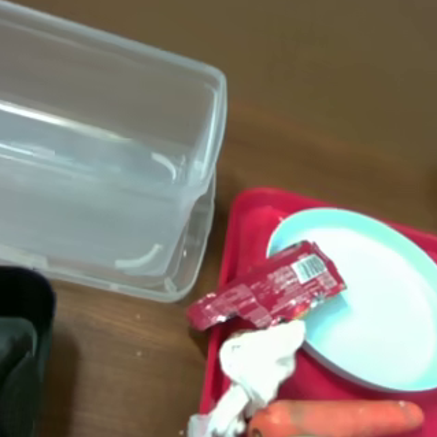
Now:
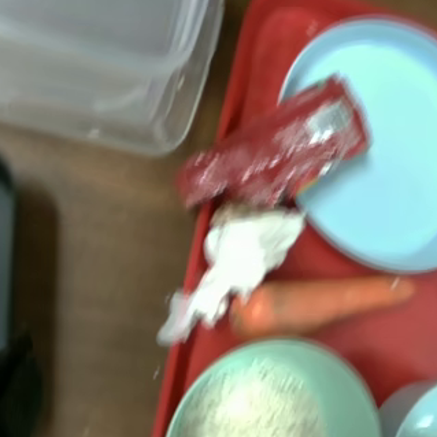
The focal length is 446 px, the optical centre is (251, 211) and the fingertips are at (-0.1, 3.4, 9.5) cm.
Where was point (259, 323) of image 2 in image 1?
[281, 430]
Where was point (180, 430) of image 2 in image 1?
out of view
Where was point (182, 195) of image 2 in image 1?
[195, 322]
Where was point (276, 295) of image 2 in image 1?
[292, 405]
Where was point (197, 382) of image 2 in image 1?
out of view
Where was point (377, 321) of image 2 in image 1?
out of view
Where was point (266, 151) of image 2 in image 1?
[263, 285]
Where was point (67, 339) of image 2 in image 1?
out of view
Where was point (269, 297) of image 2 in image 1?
[285, 407]
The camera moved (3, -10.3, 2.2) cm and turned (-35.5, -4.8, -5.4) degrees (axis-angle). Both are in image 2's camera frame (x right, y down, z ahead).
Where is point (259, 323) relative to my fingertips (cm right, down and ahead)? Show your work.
Match in image 1: (281, 430)
Lens distortion: small
With the camera's turn undone = (281, 430) rotated by (35.5, 4.8, 5.4) degrees = (309, 142)
Parallax in y = 142 - 323 = -181 px
Pixels from centre = 142 - 211 = -69 px
Depth = (focal length × move down - pixels from centre × move ahead) / parallax = (446 × (-10.3) - (-69) × 2.2) / (-181) = (-4593.8 - (-151.8)) / (-181) = -4442 / (-181) = 24.5 cm
Right of the camera = (x - centre x) × depth / focal length = (259 - 251) × 24.5 / 446 = 0.4 cm
Down from the camera = (y - centre y) × depth / focal length = (323 - 211) × 24.5 / 446 = 6.2 cm
Offset = (right, down, depth) - fingertips = (0.4, 6.2, 24.5) - (-0.1, 3.4, 9.5) = (0.5, 2.8, 15.0) cm
Would closing now pinch that exact spot? no
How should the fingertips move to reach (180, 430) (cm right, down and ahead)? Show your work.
Match in image 1: out of view, so can't triangulate
Depth by eye ≈ 25.0 cm
Right of the camera ≈ -4.1 cm
Down from the camera ≈ 12.4 cm
Offset = (right, down, depth) - fingertips = (-4.1, 12.4, 25.0) - (-0.1, 3.4, 9.5) = (-4.0, 9.0, 15.5) cm
Would closing now pinch that exact spot? no
